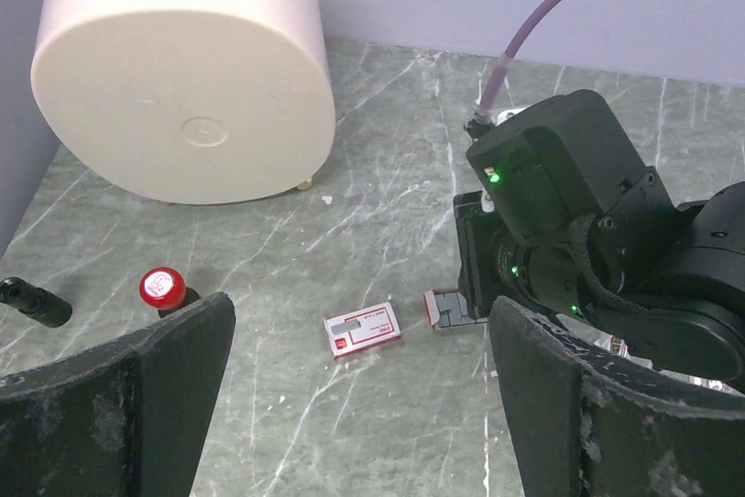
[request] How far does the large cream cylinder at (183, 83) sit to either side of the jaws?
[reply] Close to 0.142 meters to the left.
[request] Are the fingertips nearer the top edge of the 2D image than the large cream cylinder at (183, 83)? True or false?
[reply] False.
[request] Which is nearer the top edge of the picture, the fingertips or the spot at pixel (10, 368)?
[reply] The fingertips are nearer the top of the picture than the spot at pixel (10, 368).
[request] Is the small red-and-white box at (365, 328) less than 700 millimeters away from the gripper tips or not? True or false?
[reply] True.
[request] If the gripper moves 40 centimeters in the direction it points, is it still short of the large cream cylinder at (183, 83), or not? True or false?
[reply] False.
